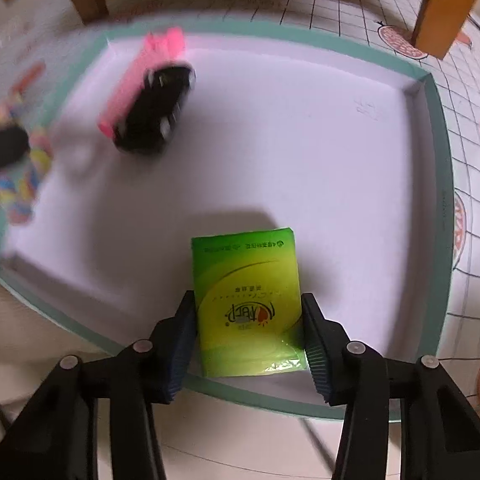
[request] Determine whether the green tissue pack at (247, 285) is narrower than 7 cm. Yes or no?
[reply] yes
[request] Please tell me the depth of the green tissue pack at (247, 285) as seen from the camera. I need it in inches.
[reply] I'd estimate 4.2 in.
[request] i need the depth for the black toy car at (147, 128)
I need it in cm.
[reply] Maybe 13.2 cm.
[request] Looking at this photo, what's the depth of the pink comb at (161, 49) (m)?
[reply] Estimated at 0.159 m.
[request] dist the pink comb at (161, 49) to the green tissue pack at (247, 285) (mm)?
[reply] roughly 187 mm
